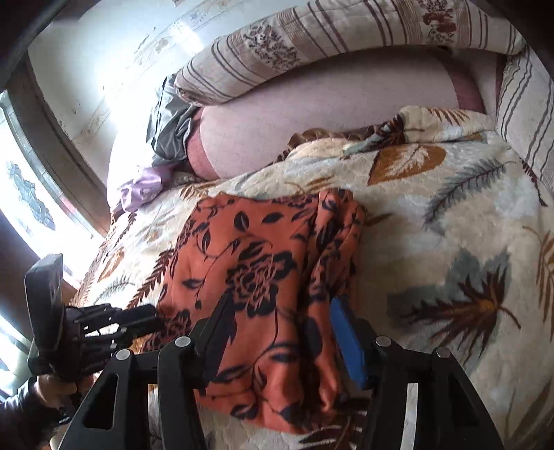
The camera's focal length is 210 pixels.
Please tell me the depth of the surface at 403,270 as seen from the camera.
~18.8 cm
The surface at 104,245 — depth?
~62.8 cm
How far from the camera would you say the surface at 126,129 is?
~63.5 cm
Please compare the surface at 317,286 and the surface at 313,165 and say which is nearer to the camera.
the surface at 317,286
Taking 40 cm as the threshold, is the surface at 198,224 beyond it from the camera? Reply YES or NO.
NO
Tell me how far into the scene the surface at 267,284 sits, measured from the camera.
~17.9 cm
